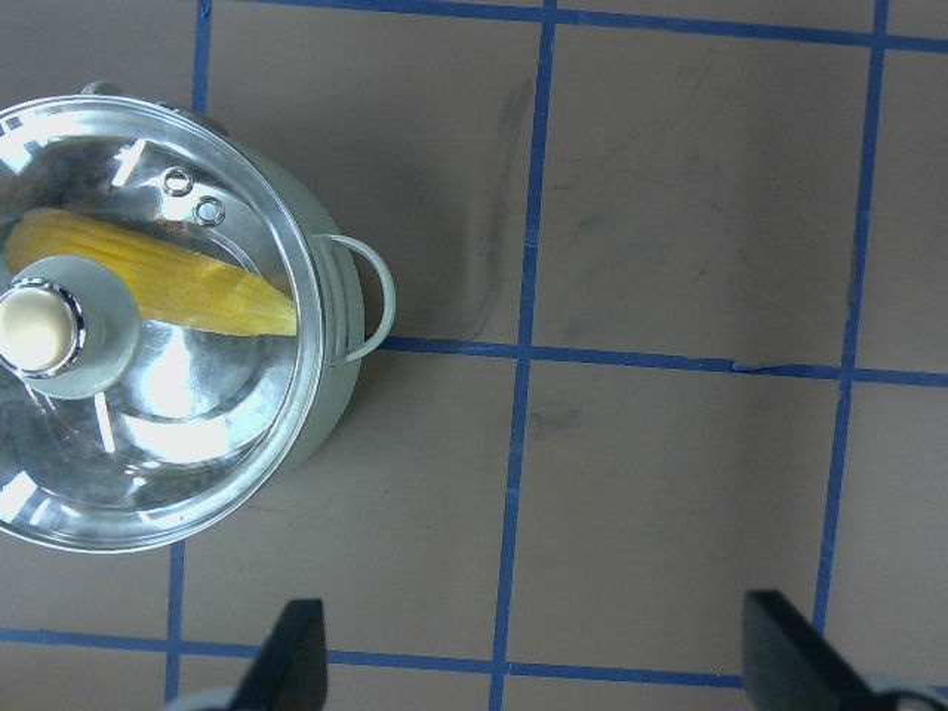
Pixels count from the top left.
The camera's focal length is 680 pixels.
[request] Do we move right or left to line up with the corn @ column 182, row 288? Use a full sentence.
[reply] To reach the corn @ column 182, row 288, the hand has to go left.
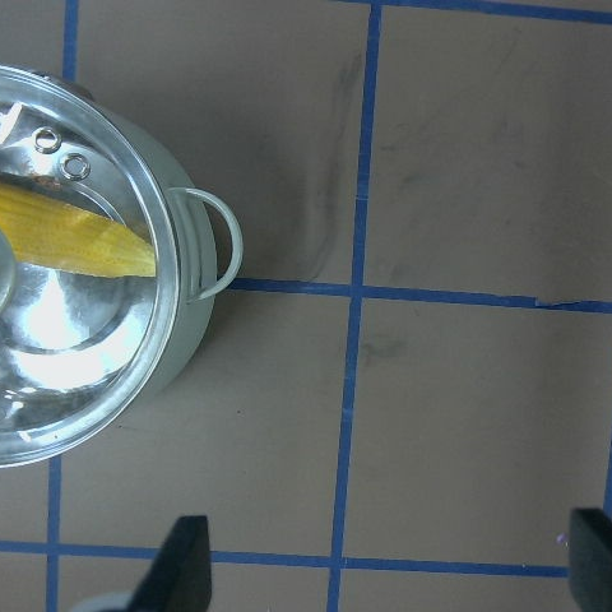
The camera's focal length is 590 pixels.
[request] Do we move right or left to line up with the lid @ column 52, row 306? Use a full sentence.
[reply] To reach the lid @ column 52, row 306, the hand has to go left.
